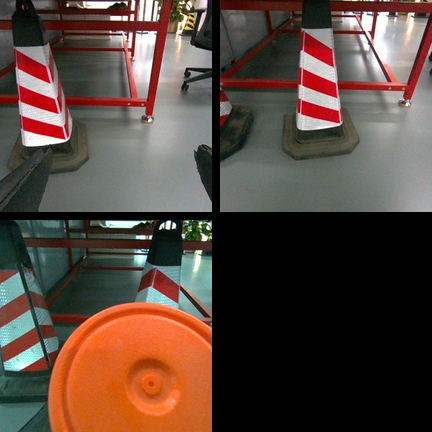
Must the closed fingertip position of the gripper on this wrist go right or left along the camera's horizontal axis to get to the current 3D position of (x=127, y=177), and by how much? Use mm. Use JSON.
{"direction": "right", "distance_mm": 84}

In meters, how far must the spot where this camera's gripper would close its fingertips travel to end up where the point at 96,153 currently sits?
0.830

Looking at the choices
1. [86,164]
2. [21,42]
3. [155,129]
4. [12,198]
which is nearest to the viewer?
[12,198]

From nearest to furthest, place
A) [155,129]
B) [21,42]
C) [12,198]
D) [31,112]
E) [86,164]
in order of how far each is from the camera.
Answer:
[12,198], [21,42], [31,112], [86,164], [155,129]

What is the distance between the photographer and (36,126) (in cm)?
75.5

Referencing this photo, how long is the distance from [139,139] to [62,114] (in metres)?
0.458

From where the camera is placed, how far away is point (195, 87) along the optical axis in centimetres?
163.8

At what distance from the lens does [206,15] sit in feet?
4.365

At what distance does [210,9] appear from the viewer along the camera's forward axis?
4.175ft

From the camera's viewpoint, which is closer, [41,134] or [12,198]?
[12,198]

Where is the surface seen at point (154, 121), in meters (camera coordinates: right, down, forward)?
(0.315, 0.101, 1.152)

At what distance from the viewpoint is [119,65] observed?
2.196 m

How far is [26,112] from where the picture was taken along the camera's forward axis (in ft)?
2.384

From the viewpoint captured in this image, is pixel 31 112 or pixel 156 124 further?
pixel 156 124

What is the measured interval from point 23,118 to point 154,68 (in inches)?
27.18

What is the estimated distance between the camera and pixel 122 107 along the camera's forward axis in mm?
1297

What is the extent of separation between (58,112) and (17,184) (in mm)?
698

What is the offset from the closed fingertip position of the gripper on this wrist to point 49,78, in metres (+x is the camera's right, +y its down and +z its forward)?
(-0.229, -0.131, 0.598)

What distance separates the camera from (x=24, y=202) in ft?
0.245

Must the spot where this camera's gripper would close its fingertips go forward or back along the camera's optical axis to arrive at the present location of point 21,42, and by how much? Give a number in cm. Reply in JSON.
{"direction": "forward", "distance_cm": 53.6}

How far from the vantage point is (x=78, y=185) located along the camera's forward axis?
0.736 meters

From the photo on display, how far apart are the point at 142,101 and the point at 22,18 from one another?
2.416 ft

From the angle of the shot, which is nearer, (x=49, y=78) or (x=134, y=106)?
(x=49, y=78)

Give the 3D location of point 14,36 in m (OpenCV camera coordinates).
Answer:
(-0.317, -0.242, 0.623)

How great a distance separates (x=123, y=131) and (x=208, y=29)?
1038 millimetres

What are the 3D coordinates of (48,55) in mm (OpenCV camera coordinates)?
(-224, -196, 701)

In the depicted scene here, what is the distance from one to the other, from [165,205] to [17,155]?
683 millimetres
